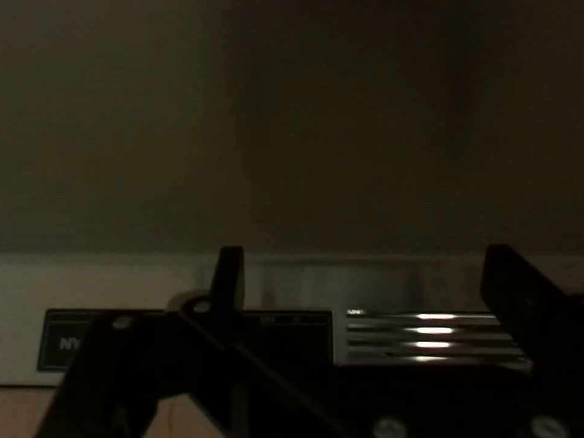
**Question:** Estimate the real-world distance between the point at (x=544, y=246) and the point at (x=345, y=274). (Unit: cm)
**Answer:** 9.9

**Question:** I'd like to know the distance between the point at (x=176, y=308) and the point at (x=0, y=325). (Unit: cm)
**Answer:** 16.3

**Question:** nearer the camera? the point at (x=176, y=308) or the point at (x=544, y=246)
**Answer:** point at (x=176, y=308)

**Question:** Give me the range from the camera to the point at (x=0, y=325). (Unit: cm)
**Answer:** 22.3

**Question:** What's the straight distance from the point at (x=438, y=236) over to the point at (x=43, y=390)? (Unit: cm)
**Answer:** 20.7

